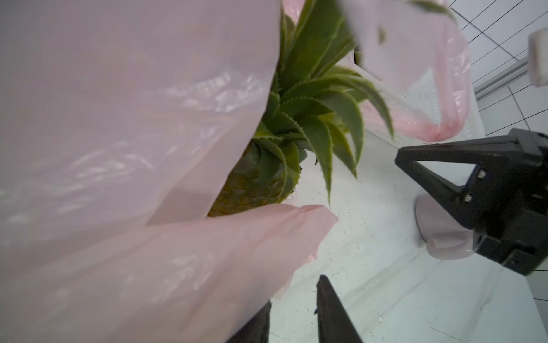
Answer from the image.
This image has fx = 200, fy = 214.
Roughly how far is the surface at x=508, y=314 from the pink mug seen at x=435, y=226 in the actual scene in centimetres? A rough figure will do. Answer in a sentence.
The straight-line distance between the surface at x=508, y=314 and the pink mug seen at x=435, y=226 is 28 cm.
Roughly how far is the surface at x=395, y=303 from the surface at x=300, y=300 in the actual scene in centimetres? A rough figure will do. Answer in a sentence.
The straight-line distance between the surface at x=395, y=303 and the surface at x=300, y=300 is 16 cm.
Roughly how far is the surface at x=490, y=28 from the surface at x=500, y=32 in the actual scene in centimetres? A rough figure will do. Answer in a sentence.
The straight-line distance between the surface at x=490, y=28 and the surface at x=500, y=32 is 3 cm.
